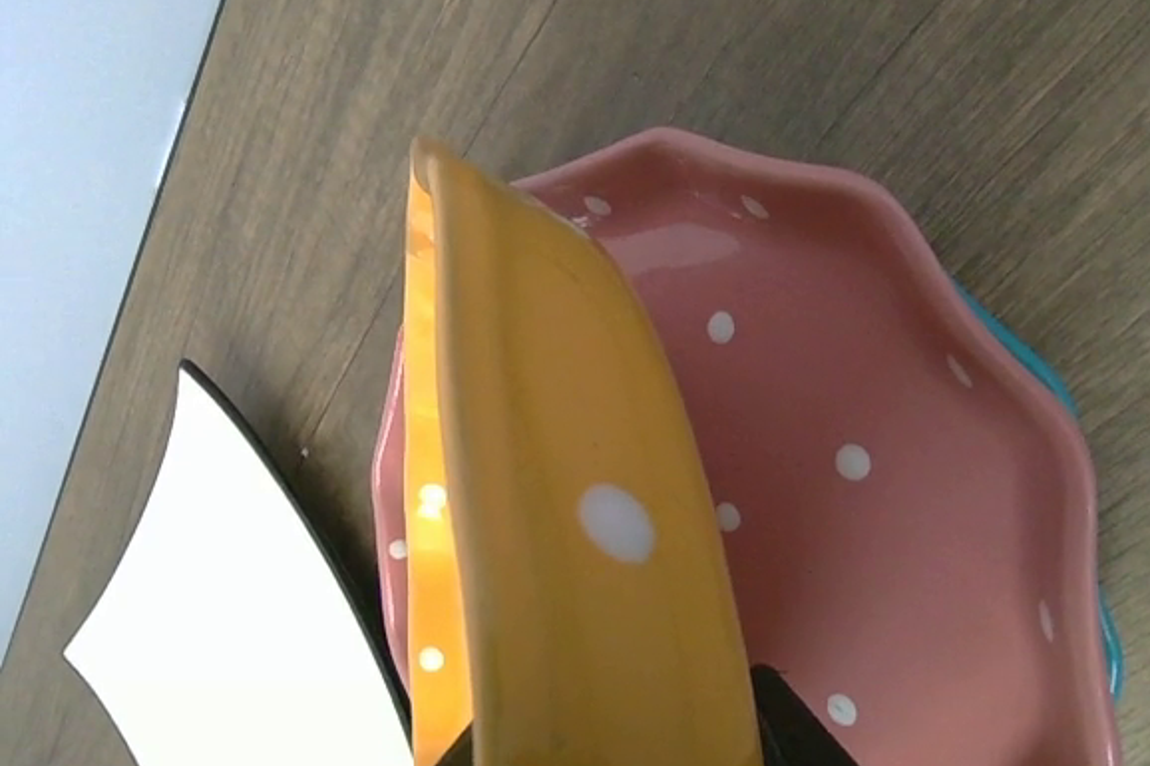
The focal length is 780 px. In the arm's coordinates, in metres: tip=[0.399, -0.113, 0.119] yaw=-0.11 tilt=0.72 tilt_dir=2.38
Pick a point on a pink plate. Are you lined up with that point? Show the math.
Pink plate: at (904, 488)
Spot straight below the gripper: (848, 598)
Gap right in the picture ≈ 0.010 m
Gap up in the picture ≈ 0.022 m
Picture right, in the arm's axes = (cos(yaw), sin(yaw)) = (cos(-0.11), sin(-0.11)) = (0.994, -0.110)
Picture up, in the arm's axes = (-sin(yaw), cos(yaw)) = (0.110, 0.994)
Move = gap right * picture right + gap up * picture up = 0.010 * (0.994, -0.110) + 0.022 * (0.110, 0.994) = (0.012, 0.021) m
Goal = tip + move = (0.399, -0.113) + (0.012, 0.021) = (0.411, -0.092) m
Distance to move = sqrt(0.012^2 + 0.021^2) = 0.024 m
Lined up (within 0.02 m)? 0.024 >= 0.02, so no
